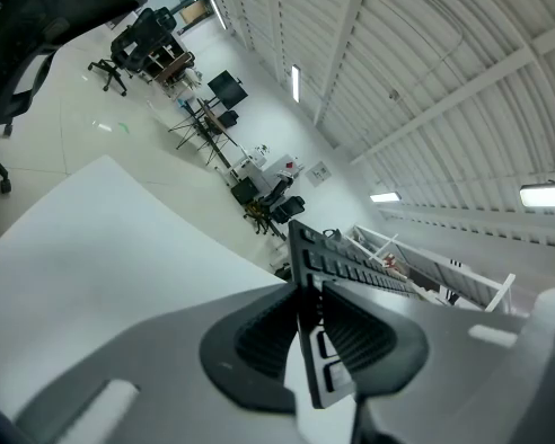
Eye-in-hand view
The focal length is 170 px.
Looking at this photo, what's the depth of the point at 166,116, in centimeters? The depth is 248.4 cm.
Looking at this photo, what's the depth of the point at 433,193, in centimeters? The depth is 203.4 cm.
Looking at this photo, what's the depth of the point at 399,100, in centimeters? The depth is 147.3 cm.
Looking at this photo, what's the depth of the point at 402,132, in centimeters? The depth is 167.7 cm.
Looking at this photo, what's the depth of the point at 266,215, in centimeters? The depth is 312.9 cm.
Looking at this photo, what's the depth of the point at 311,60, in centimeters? The depth is 227.5 cm.
